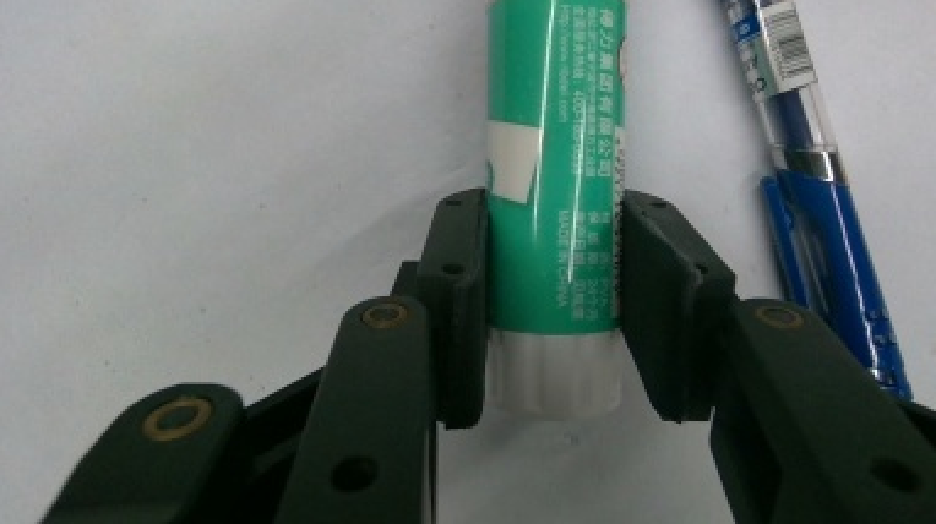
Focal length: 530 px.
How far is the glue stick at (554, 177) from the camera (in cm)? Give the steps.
Real size ≈ 2.1 cm
Opposite edges: (488, 177), (621, 177)
Size in pixels = 621 − 488 = 133 px
Distance = focal length × real size / size in pixels = 530 × 2.1 / 133 = 8.4 cm
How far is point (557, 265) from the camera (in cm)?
8.2
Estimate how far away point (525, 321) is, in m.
0.083
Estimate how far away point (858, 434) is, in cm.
5.1
